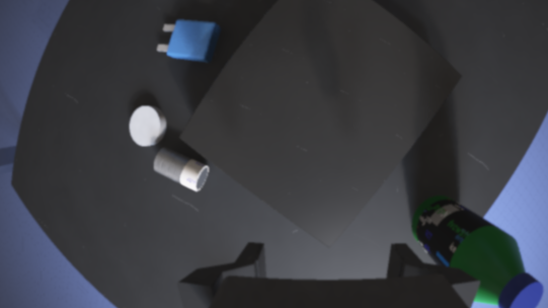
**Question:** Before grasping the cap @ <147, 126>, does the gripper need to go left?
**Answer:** yes

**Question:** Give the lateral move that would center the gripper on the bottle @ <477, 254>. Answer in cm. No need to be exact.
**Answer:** right 10 cm

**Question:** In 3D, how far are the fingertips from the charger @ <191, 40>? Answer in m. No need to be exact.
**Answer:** 0.22 m

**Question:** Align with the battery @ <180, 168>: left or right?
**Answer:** left

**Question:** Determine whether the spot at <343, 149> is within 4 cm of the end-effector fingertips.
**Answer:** no

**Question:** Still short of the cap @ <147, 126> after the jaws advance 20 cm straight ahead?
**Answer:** no

